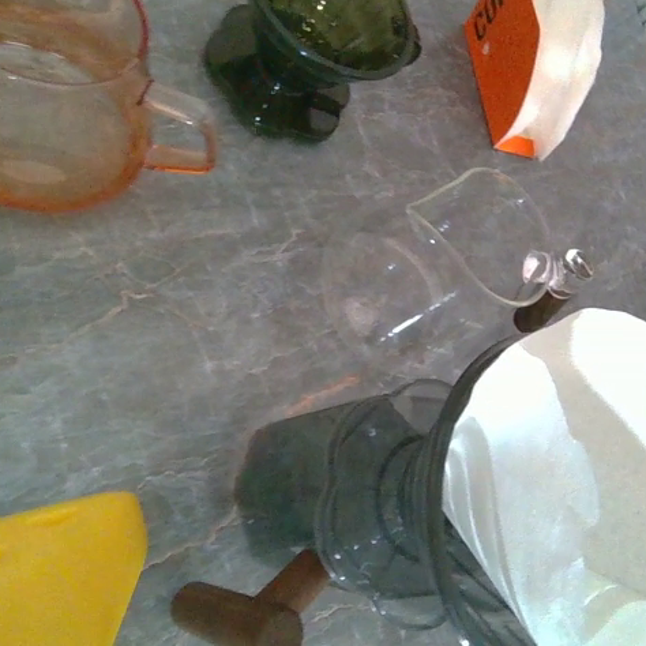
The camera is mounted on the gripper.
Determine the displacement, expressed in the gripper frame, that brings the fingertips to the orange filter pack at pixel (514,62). 8.7 centimetres right, 7.2 centimetres up, 41.0 centimetres forward
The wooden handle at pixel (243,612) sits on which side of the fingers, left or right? left
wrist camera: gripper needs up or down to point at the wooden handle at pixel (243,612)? down
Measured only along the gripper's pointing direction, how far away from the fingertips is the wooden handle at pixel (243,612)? 5.5 centimetres
